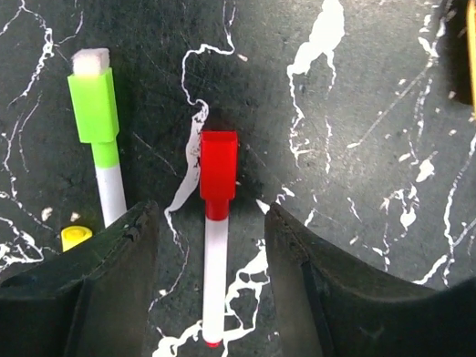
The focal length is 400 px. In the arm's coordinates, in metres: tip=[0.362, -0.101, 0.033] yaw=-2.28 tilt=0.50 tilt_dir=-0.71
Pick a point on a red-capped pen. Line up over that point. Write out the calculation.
Red-capped pen: at (219, 140)
Going straight down, the gripper lands at: (210, 209)
Offset right in the picture ≈ 0.004 m
Offset up in the picture ≈ 0.028 m
Picture right, in the arm's axes = (cos(yaw), sin(yaw)) = (cos(-2.28), sin(-2.28)) = (-0.651, -0.759)
Picture up, in the arm's axes = (-sin(yaw), cos(yaw)) = (0.759, -0.651)
Move = offset right * picture right + offset up * picture up = 0.004 * (-0.651, -0.759) + 0.028 * (0.759, -0.651) = (0.019, -0.021) m
Goal = tip + move = (0.362, -0.101) + (0.019, -0.021) = (0.381, -0.122) m
Length of the move = sqrt(0.019^2 + (-0.021)^2) = 0.028 m
Lined up before the move (within 0.02 m)? 0.028 >= 0.02, so no
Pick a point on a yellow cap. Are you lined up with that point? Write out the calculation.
Yellow cap: at (71, 231)
Going straight down, the gripper lands at: (210, 209)
Offset right in the picture ≈ -0.058 m
Offset up in the picture ≈ -0.014 m
Picture right, in the arm's axes = (cos(yaw), sin(yaw)) = (cos(-2.28), sin(-2.28)) = (-0.651, -0.759)
Picture up, in the arm's axes = (-sin(yaw), cos(yaw)) = (0.759, -0.651)
Move = offset right * picture right + offset up * picture up = -0.058 * (-0.651, -0.759) + (-0.014) * (0.759, -0.651) = (0.027, 0.053) m
Goal = tip + move = (0.362, -0.101) + (0.027, 0.053) = (0.389, -0.048) m
Length of the move = sqrt(0.027^2 + 0.053^2) = 0.059 m
Lined up (within 0.02 m)? 0.059 >= 0.02, so no
